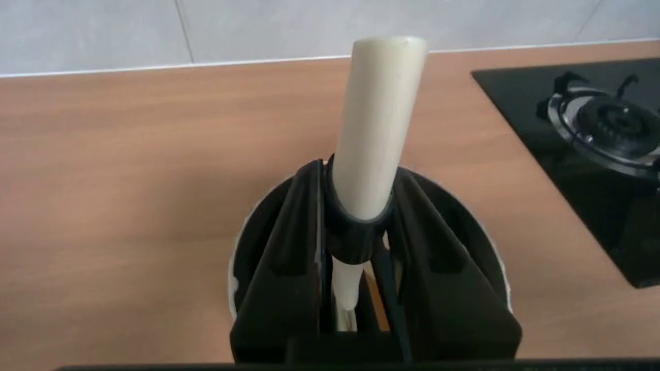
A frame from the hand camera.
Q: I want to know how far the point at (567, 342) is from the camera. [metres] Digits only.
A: 0.298
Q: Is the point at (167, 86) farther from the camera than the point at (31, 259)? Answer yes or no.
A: yes
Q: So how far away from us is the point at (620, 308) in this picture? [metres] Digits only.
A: 0.322
